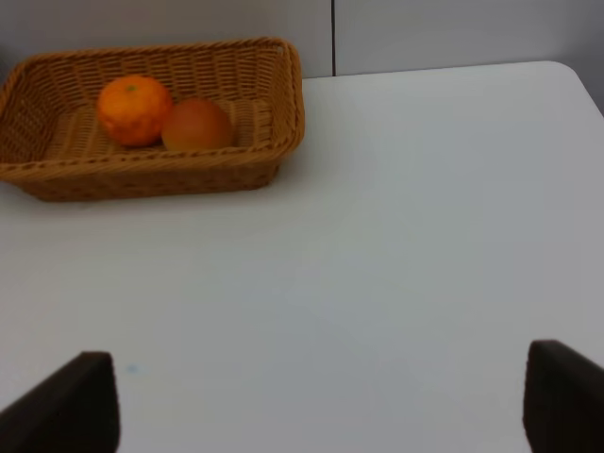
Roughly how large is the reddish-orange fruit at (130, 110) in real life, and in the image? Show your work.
Physical span ~ 6.8 cm
Opposite edges: (97, 110), (170, 110)
Apparent span = 170 - 97 = 73 px
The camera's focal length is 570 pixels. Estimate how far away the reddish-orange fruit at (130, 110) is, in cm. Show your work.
Depth = focal length * physical span / apparent span = 570 * 6.8 / 73 = 53.1 cm
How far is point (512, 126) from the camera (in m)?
0.591
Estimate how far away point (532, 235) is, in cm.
48.9
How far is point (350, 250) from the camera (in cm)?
49.2
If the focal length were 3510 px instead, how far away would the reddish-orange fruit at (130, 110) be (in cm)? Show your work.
Depth = focal length * physical span / apparent span = 3510 * 6.8 / 73 = 327.0 cm
